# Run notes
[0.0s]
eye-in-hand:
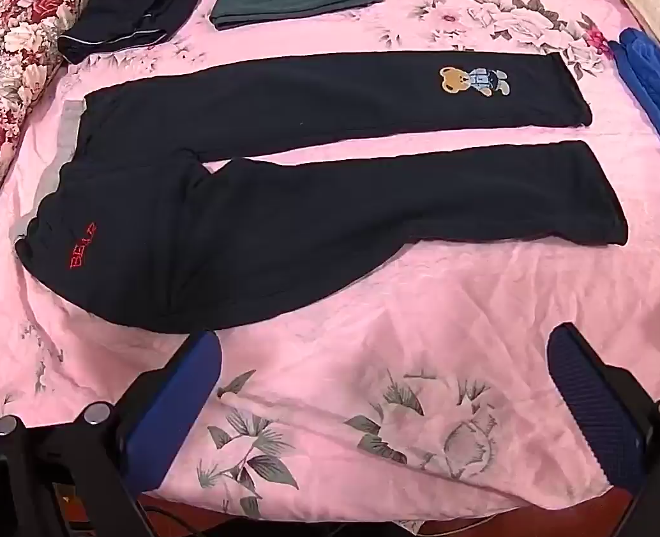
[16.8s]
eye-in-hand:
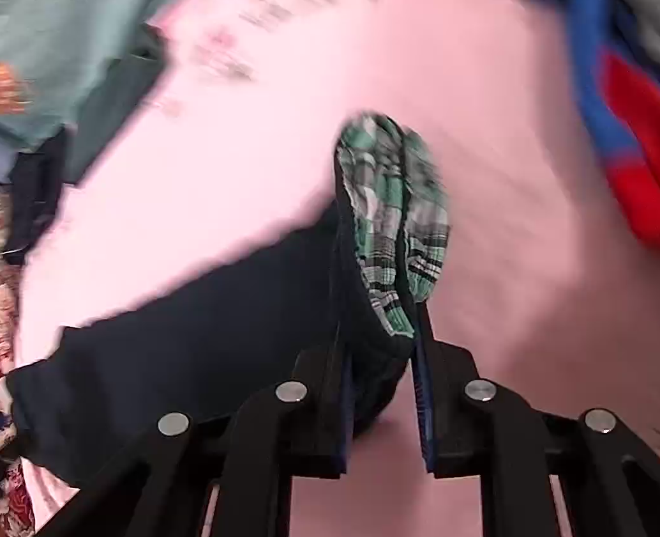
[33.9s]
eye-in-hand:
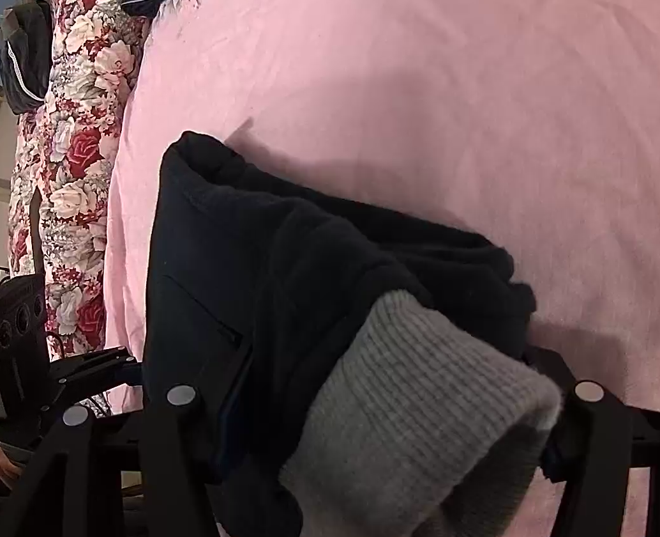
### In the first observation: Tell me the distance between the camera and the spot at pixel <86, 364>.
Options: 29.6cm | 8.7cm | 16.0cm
29.6cm

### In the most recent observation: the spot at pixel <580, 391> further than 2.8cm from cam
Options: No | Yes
Yes

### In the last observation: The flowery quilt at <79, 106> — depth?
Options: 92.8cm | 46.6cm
46.6cm

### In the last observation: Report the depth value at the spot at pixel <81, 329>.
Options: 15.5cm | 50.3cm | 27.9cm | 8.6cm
50.3cm

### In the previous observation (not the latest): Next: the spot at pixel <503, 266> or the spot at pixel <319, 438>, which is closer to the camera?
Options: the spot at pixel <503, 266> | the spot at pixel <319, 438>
the spot at pixel <319, 438>

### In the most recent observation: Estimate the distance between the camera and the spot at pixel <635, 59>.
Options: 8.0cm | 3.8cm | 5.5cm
8.0cm

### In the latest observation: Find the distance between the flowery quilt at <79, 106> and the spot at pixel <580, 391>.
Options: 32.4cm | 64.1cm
64.1cm

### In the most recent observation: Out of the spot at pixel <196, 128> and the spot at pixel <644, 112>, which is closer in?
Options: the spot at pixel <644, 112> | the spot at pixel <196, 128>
the spot at pixel <644, 112>

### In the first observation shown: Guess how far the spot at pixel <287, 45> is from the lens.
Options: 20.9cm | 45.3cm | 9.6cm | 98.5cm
45.3cm

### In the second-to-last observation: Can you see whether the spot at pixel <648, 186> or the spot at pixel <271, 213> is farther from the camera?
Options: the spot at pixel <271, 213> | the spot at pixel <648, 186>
the spot at pixel <271, 213>

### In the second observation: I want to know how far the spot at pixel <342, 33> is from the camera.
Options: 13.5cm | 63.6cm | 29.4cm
29.4cm

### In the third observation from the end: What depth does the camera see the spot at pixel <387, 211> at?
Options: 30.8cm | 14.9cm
30.8cm

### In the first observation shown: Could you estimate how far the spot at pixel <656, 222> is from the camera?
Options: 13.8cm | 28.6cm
28.6cm

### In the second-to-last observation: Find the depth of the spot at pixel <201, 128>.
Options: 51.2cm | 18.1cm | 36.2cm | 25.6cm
36.2cm

